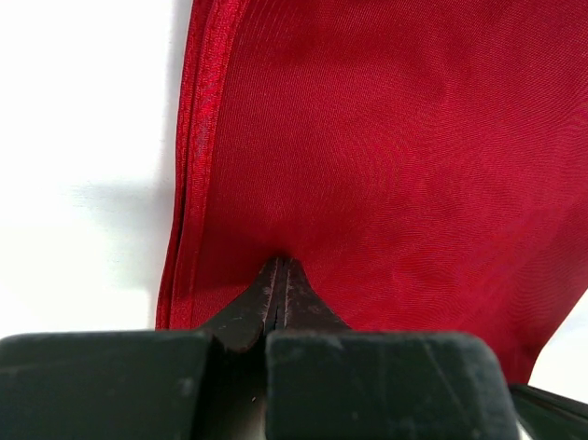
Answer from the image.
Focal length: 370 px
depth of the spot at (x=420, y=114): 5.6 inches
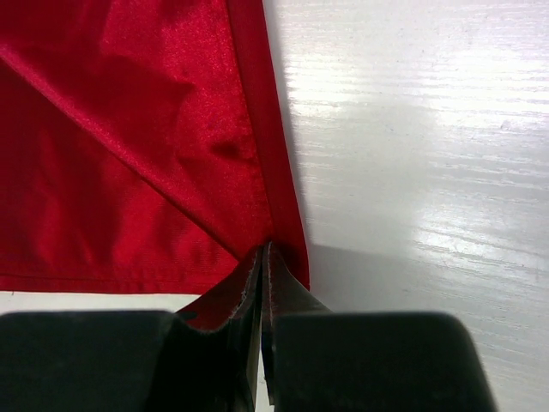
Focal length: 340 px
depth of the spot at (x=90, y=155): 6.9 inches
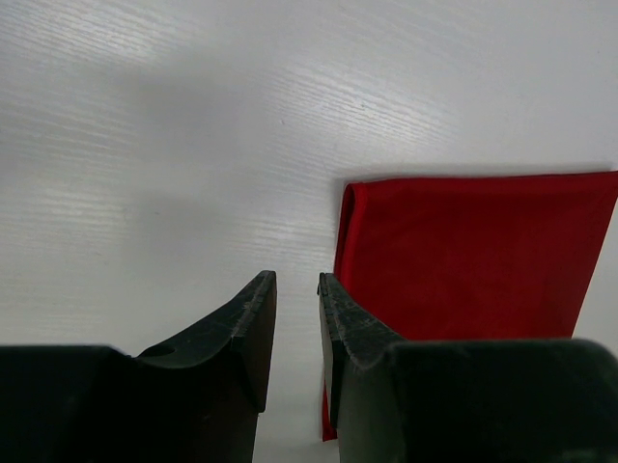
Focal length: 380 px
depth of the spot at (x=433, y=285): 11.3 inches
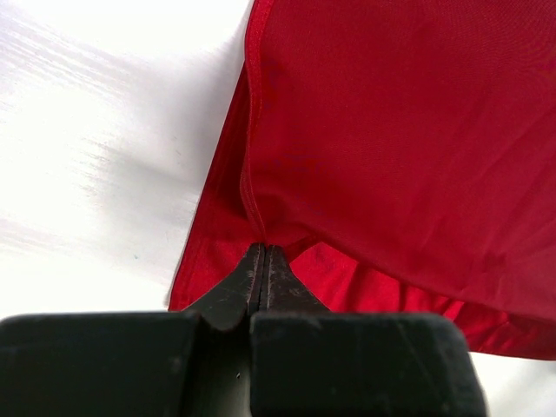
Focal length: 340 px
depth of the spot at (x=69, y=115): 5.6 inches
